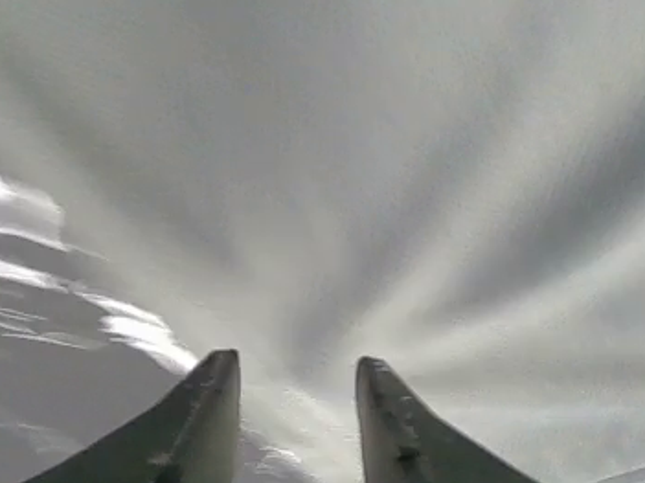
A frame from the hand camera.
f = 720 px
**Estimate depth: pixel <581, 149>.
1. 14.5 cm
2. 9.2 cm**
1

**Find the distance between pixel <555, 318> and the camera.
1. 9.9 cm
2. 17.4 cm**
2

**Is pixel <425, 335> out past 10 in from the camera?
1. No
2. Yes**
1

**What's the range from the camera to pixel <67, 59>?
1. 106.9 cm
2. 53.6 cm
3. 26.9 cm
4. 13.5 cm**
4

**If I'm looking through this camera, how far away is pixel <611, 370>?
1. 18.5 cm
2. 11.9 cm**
1

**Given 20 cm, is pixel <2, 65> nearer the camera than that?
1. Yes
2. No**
1

